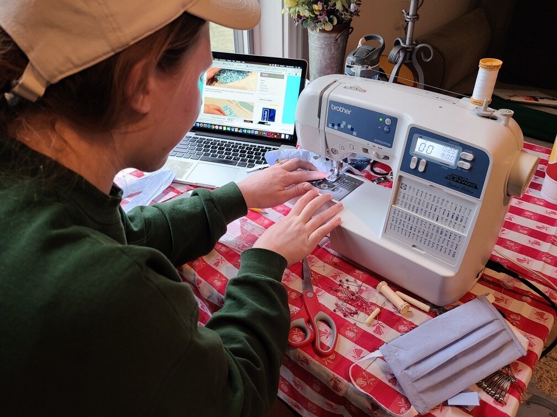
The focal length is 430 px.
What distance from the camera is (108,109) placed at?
54 cm

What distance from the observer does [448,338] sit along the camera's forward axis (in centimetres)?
75

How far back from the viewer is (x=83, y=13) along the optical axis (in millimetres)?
468

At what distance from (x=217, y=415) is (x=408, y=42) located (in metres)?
1.32

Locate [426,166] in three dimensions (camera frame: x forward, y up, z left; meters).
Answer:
(0.78, 0.08, -0.27)

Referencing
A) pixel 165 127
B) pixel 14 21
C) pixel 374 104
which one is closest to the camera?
pixel 14 21

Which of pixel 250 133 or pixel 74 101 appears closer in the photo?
pixel 74 101

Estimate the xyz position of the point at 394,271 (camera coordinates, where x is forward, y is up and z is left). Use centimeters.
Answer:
(88, -13, -24)

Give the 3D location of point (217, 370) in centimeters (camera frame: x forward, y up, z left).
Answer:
(57, -21, 8)

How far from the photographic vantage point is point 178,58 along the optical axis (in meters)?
0.58

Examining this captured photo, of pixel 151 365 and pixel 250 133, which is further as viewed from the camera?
pixel 250 133

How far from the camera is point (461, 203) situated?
77 centimetres

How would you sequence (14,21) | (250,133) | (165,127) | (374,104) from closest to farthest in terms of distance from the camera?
(14,21) → (165,127) → (374,104) → (250,133)

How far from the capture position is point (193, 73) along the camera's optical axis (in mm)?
626

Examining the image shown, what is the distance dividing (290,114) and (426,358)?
0.83m

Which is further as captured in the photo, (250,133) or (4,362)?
(250,133)

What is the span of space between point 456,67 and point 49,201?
2488 mm

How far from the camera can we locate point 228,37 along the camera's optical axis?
1.85 m

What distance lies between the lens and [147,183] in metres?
1.21

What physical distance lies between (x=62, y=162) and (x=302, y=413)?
0.65 m

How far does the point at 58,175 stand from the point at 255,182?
0.55 metres

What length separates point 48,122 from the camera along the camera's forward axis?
533 millimetres

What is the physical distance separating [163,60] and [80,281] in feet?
0.97
